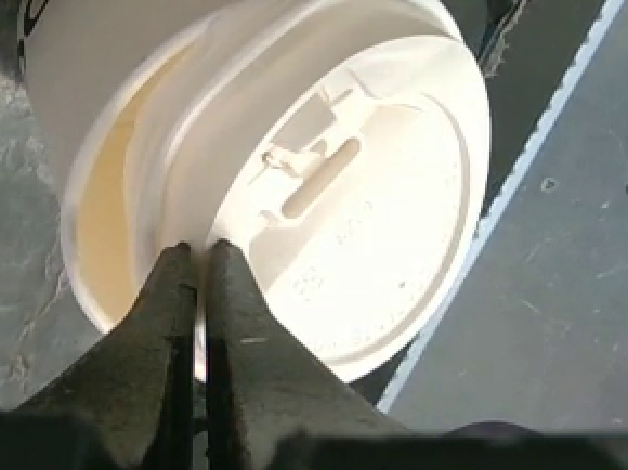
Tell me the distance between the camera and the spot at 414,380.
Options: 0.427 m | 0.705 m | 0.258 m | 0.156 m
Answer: 0.427 m
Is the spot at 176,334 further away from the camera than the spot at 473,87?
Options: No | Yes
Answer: No
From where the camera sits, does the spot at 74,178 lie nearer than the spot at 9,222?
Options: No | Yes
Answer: Yes
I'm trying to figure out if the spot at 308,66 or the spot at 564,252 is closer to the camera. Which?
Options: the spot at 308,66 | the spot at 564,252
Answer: the spot at 308,66
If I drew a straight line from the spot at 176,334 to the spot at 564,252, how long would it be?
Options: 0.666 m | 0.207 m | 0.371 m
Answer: 0.371 m
